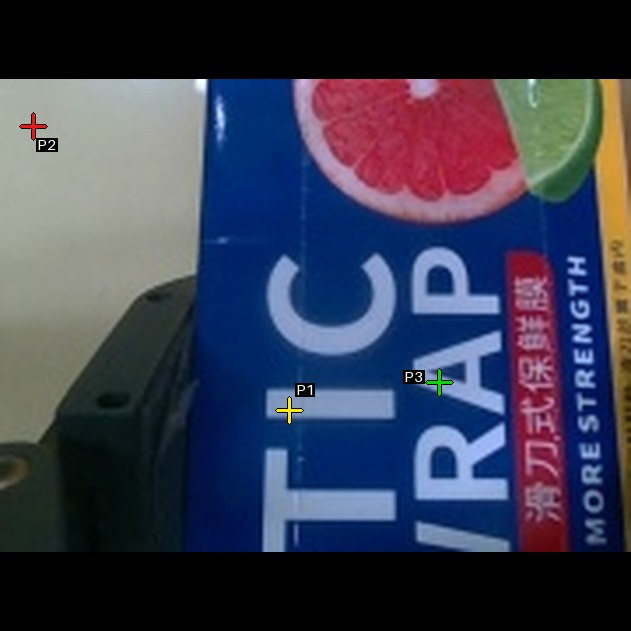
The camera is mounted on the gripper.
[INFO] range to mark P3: 83 mm
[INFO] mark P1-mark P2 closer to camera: mark P1
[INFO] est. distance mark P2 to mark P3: 178 mm
